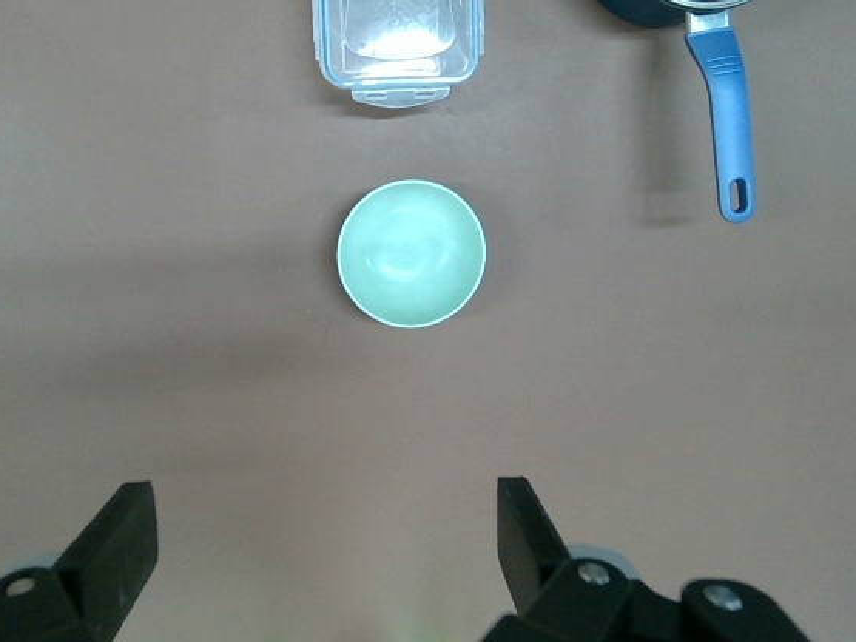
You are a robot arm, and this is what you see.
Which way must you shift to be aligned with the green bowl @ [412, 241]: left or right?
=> That's right.
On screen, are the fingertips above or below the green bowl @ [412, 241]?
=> The fingertips appear below the green bowl @ [412, 241] in the shot.
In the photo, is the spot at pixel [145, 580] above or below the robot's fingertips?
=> In the photo, the spot at pixel [145, 580] is below the robot's fingertips.
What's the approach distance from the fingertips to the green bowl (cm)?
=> Still 42.5 cm.
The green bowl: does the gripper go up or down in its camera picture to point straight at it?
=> Go up to aim at the green bowl.
